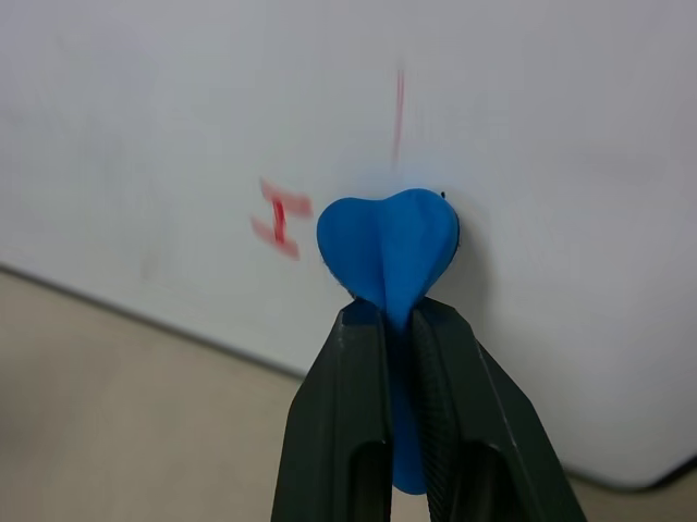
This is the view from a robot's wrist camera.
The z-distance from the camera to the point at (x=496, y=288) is 11.1 cm.
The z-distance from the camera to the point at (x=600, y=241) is 9.5 cm.
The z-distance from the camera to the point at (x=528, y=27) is 8.0 cm.
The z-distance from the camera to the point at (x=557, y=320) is 10.8 cm.
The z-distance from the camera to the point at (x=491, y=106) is 8.9 cm.
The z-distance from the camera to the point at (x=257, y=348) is 15.9 cm.
